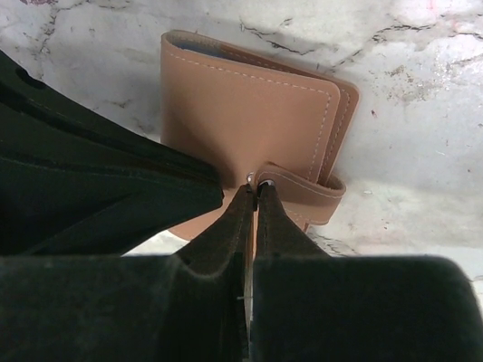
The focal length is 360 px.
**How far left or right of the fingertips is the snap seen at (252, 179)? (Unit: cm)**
Left by 0.4 cm.

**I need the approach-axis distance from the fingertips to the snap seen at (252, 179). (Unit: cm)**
0.6 cm.

